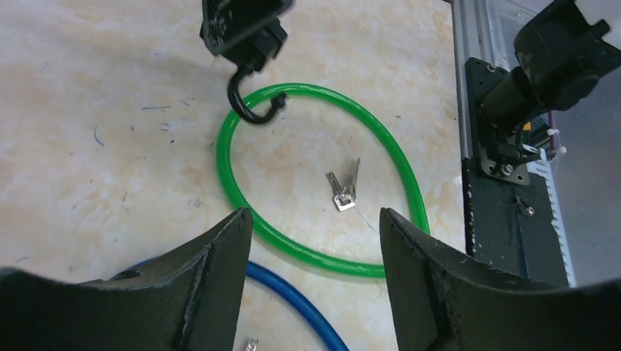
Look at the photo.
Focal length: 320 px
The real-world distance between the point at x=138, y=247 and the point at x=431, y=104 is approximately 0.36 metres.
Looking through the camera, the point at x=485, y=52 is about 0.49 metres away.
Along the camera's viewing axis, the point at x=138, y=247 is 0.24 metres out.
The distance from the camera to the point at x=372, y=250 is 0.29 metres.
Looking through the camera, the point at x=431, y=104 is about 0.40 metres away.
